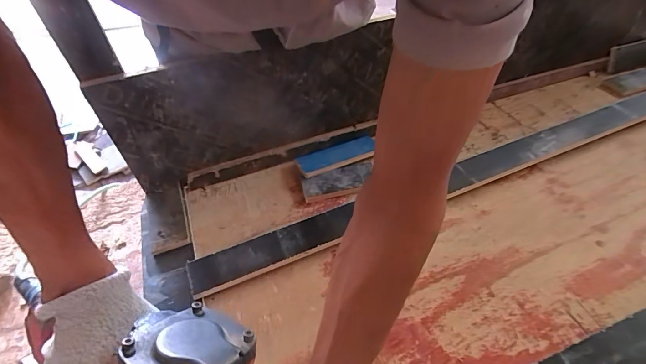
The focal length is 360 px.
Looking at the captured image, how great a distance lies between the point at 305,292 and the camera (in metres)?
0.547

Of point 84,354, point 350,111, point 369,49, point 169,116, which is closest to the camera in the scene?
point 84,354

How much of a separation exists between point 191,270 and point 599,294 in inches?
24.28

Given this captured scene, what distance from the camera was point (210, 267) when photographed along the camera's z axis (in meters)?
0.551

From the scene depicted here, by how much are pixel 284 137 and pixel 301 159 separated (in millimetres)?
61

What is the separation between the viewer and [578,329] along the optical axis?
49.1cm

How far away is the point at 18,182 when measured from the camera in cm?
30.2

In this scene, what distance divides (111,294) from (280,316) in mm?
263

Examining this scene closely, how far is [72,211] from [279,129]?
0.429m

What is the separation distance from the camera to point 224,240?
24.45 inches

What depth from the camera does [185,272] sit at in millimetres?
563

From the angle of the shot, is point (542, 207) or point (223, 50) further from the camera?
point (542, 207)

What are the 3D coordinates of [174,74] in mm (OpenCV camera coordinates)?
(-233, -169, 559)

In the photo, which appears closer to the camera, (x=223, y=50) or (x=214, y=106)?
(x=223, y=50)

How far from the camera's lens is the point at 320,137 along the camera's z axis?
2.536 feet

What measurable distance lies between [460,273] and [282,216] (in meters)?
0.316

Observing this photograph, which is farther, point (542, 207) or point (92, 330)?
point (542, 207)

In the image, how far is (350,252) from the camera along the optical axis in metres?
0.319

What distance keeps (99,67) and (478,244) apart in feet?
2.152

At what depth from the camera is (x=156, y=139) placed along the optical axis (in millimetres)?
630

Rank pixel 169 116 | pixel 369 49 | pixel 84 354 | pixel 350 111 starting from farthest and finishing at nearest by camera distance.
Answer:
pixel 350 111, pixel 369 49, pixel 169 116, pixel 84 354

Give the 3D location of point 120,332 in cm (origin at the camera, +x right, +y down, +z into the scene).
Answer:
(-16.8, 12.5, 29.5)

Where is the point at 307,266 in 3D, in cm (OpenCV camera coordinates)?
(-2.5, 13.7, 57.9)
